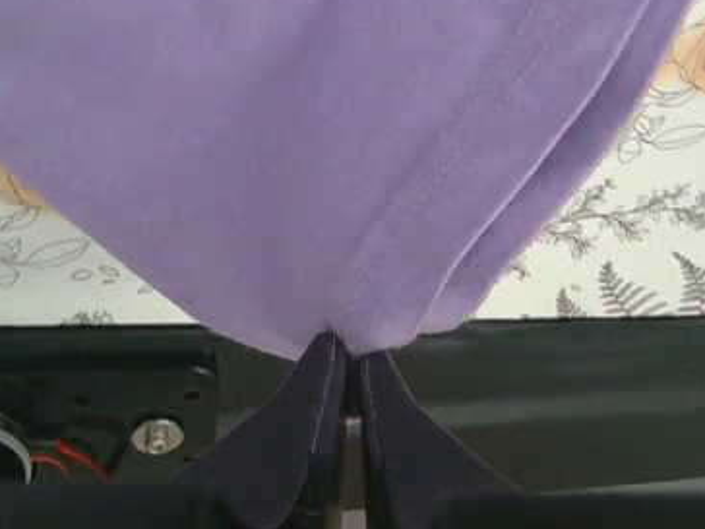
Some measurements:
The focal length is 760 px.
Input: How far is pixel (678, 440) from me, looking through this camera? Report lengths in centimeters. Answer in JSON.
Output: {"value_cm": 38.9}
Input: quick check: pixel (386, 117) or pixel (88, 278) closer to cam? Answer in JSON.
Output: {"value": "pixel (386, 117)"}
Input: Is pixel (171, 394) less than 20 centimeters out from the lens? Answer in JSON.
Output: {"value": false}
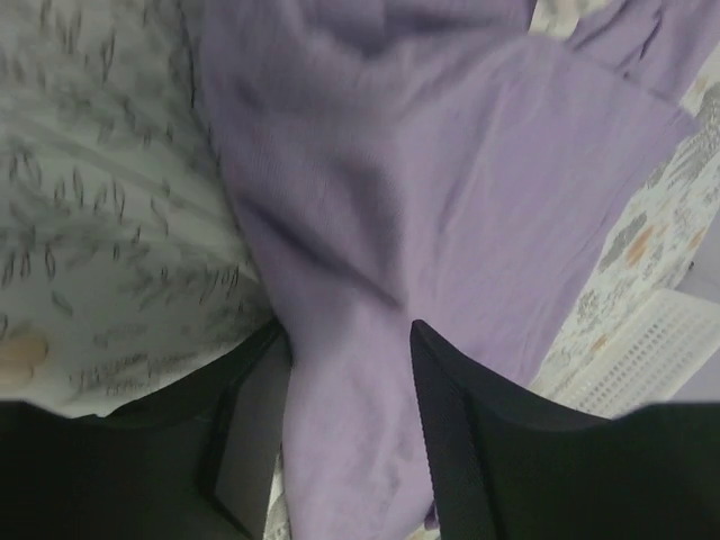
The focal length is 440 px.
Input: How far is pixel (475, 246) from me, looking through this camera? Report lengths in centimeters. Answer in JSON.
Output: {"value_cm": 20.1}
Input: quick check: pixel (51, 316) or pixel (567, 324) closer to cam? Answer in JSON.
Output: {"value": "pixel (51, 316)"}
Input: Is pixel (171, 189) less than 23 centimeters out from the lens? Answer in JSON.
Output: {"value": true}
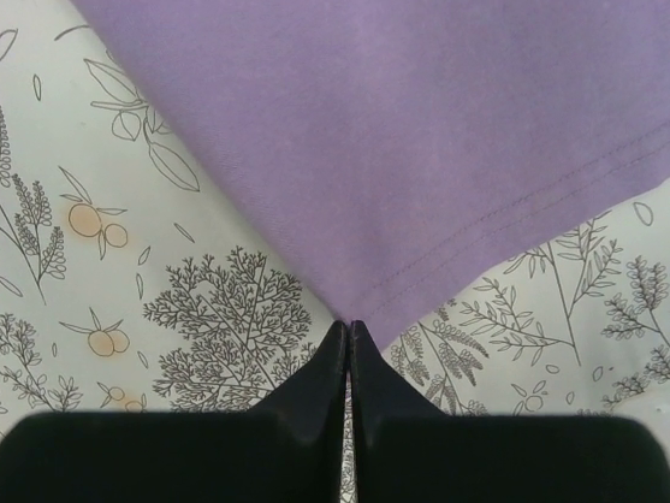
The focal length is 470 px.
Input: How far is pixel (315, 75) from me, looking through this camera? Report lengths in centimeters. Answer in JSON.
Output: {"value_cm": 14.8}
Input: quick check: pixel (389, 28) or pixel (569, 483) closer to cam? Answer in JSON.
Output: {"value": "pixel (569, 483)"}
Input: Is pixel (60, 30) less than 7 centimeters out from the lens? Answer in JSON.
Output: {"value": false}
